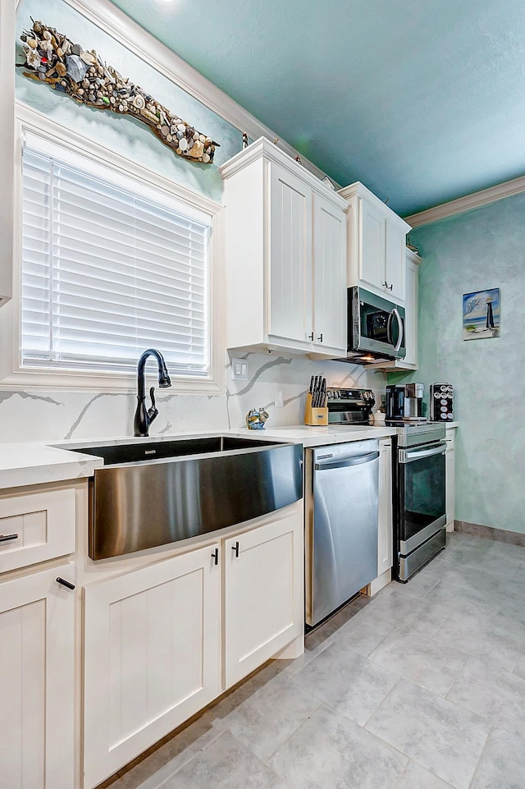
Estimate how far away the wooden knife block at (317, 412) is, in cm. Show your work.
Edges: (311, 393), (311, 426)
Physical span across the line of sight ≈ 21.9 cm
Span in pixels = 426 − 393 = 33 px
Focal length ≈ 400 px
Depth = focal length × physical span / span in pixels = 400 × 21.9 / 33 = 265.5 cm
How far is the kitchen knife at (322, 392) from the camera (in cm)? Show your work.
Edges: (323, 377), (322, 408)
Physical span across the line of sight ≈ 21.1 cm
Span in pixels = √((323 − 322)² + (408 − 377)²) = 31 px
Depth = focal length × physical span / span in pixels = 400 × 21.1 / 31 = 272.3 cm
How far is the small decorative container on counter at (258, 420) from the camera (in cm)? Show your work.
Edges: (245, 418), (268, 418)
Physical span across the line of sight ≈ 13.2 cm
Span in pixels = 268 − 245 = 23 px
Depth = focal length × physical span / span in pixels = 400 × 13.2 / 23 = 229.6 cm
